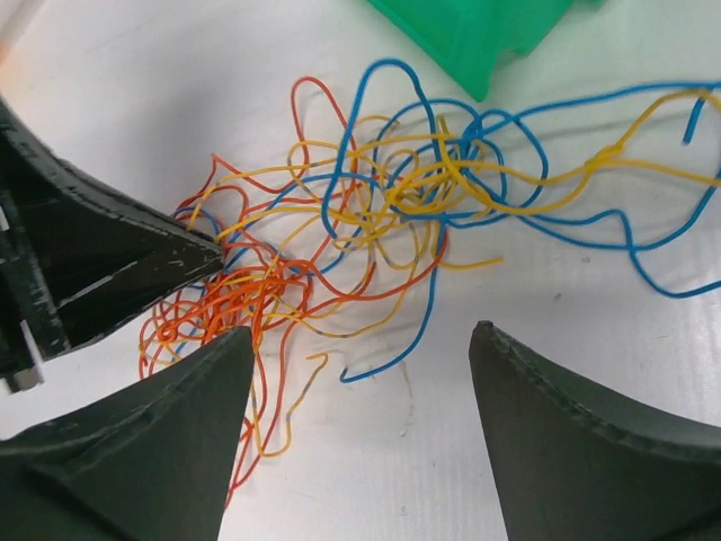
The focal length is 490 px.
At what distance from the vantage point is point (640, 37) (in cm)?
17.0

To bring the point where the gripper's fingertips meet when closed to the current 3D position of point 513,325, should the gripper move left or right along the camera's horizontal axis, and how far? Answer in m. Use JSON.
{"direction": "right", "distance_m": 0.062}

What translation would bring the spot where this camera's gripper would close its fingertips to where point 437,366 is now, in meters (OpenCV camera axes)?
(0.034, 0.023, 0.053)

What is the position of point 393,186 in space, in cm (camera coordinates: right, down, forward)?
(1.4, -3.7, 21.4)

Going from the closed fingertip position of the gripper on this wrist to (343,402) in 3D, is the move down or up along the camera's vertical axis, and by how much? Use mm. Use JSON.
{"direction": "down", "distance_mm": 44}

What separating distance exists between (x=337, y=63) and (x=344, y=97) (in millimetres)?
17

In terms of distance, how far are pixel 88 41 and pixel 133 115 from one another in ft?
0.246

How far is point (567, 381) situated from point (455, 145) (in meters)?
0.130

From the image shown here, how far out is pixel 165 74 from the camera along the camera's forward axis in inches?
11.15

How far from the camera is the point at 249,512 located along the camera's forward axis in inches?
9.69

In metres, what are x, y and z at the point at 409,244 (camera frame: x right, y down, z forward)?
(0.020, -0.012, 0.210)

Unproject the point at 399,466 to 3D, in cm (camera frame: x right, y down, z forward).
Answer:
(1.6, 8.5, 21.0)

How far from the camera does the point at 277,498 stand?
0.782ft

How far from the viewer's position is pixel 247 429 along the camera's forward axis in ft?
0.814

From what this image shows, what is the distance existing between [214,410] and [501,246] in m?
0.128

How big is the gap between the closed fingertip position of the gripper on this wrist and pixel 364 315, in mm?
70

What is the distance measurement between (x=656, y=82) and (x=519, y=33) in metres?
0.051

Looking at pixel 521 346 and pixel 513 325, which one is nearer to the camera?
pixel 521 346

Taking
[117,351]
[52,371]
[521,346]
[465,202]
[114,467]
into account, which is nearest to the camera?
[114,467]

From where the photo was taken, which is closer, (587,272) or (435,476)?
(587,272)

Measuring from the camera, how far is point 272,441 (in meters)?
0.241

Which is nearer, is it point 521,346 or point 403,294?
point 521,346

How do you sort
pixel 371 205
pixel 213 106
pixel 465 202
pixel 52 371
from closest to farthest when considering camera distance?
pixel 465 202, pixel 371 205, pixel 213 106, pixel 52 371

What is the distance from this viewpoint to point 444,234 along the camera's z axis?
0.203 meters

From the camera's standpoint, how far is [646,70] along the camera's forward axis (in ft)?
0.555

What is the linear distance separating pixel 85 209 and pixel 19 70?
26.2 cm

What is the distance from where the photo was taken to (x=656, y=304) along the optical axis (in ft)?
0.546
